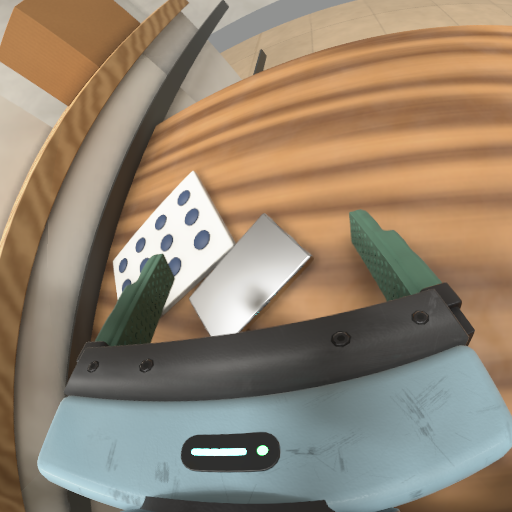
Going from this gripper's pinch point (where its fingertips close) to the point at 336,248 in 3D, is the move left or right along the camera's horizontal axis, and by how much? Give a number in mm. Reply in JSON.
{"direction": "right", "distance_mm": 55}

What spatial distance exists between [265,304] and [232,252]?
0.181 ft

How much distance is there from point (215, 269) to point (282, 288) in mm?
65

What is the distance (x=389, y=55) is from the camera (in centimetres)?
20.6

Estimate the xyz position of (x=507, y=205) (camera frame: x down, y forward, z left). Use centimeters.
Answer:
(-3.3, 11.7, -16.6)

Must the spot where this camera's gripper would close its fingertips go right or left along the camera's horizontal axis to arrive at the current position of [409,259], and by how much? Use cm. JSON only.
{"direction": "right", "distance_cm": 6.0}

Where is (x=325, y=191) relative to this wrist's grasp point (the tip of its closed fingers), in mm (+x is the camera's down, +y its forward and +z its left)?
(-45, 45, -54)

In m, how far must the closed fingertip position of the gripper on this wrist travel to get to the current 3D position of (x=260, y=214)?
0.078

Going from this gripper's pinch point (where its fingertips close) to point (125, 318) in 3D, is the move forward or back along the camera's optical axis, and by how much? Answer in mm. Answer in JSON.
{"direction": "back", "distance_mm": 47}

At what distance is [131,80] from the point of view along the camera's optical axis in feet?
1.302

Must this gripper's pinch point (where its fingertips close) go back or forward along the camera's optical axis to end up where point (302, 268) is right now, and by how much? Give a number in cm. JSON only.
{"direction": "forward", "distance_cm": 2.9}

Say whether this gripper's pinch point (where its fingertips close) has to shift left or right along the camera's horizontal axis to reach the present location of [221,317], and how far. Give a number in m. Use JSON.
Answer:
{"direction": "left", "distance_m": 0.027}

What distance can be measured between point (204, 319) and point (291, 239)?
3.72 inches

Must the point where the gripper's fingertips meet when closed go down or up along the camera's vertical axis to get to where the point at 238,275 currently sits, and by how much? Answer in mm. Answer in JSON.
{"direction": "down", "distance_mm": 20}

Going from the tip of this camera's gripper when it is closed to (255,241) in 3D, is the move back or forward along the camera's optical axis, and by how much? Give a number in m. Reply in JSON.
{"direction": "forward", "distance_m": 0.055}

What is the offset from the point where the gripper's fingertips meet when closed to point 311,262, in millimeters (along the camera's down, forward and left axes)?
(10, 32, -39)

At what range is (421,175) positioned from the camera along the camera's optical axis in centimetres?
15.8

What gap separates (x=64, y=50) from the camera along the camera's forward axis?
1.049 ft

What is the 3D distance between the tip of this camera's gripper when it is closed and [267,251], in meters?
0.047

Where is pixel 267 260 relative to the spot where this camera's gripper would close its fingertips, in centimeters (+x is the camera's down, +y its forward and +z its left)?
(0.9, 4.3, -0.8)
